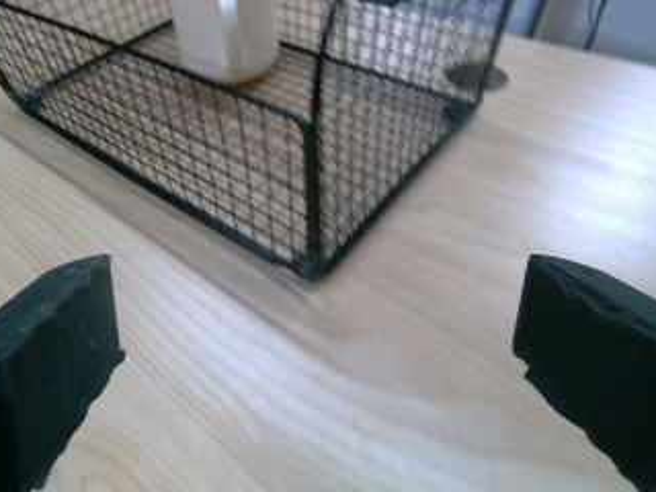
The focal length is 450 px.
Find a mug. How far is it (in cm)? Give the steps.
Pixel: (222, 33)
Edge pixels: (179, 42), (277, 42)
Size in the image = 277 - 179 = 98 px
Real size ≈ 7.6 cm
Distance from the camera = focal length · real size / size in the image = 450 · 7.6 / 98 = 34.9 cm
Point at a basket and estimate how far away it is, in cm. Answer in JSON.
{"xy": [306, 167], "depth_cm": 17.5}
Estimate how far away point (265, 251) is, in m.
0.25
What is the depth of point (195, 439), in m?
0.19
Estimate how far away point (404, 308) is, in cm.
22.7
